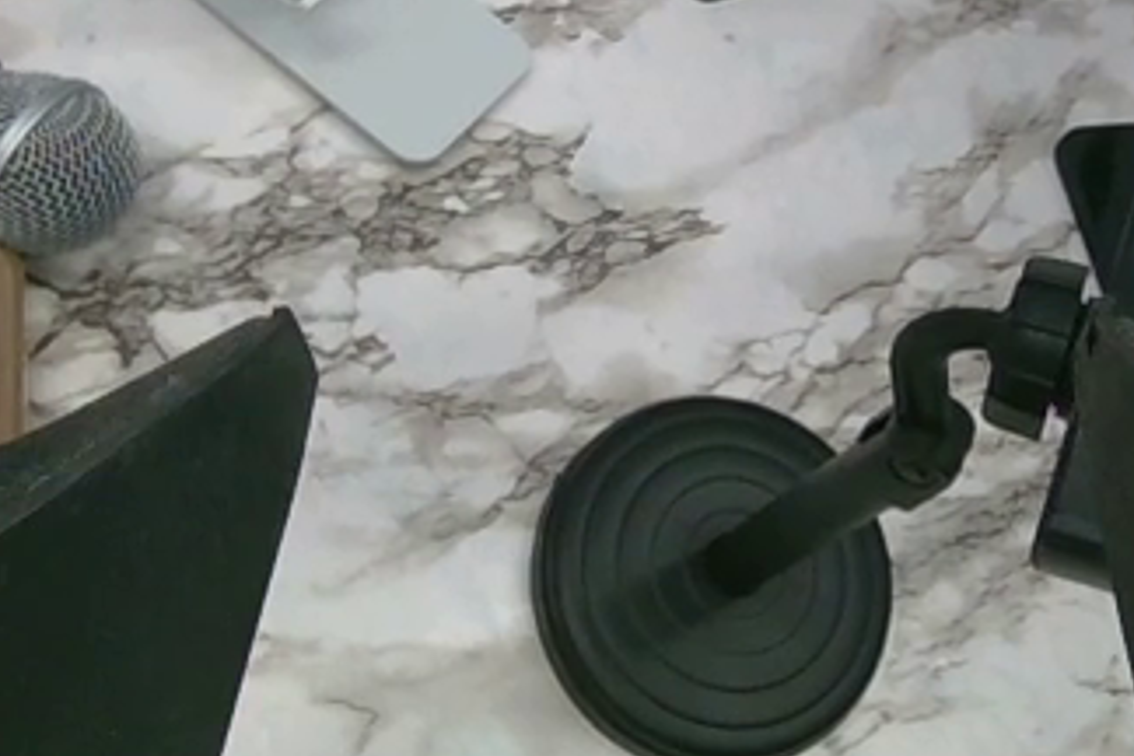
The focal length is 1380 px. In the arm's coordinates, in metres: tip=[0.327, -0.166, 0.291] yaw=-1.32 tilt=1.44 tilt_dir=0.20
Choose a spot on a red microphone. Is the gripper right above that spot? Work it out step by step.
Red microphone: at (26, 148)
Spot straight below the gripper: (359, 750)
Gap right in the image ~ -0.113 m
Gap up in the image ~ 0.135 m
Image right, in the arm's axes = (cos(yaw), sin(yaw)) = (cos(-1.32), sin(-1.32)) = (0.248, -0.969)
Image up, in the arm's axes = (-sin(yaw), cos(yaw)) = (0.969, 0.248)
Move = gap right * image right + gap up * image up = -0.113 * (0.248, -0.969) + 0.135 * (0.969, 0.248) = (0.103, 0.143) m
New position = tip + move = (0.327, -0.166) + (0.103, 0.143) = (0.430, -0.023) m
Distance to move = sqrt(0.103**2 + 0.143**2) = 0.176 m
Lined up (within 0.02 m)? 0.176 >= 0.02, so no
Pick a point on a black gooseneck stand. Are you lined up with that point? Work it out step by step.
Black gooseneck stand: at (712, 586)
Spot straight below the gripper: (359, 750)
Gap right in the image ~ 0.094 m
Gap up in the image ~ 0.049 m
Image right, in the arm's axes = (cos(yaw), sin(yaw)) = (cos(-1.32), sin(-1.32)) = (0.248, -0.969)
Image up, in the arm's axes = (-sin(yaw), cos(yaw)) = (0.969, 0.248)
Move = gap right * image right + gap up * image up = 0.094 * (0.248, -0.969) + 0.049 * (0.969, 0.248) = (0.071, -0.079) m
New position = tip + move = (0.327, -0.166) + (0.071, -0.079) = (0.398, -0.245) m
Distance to move = sqrt(0.071**2 + (-0.079)**2) = 0.106 m
Lined up (within 0.02 m)? 0.106 >= 0.02, so no
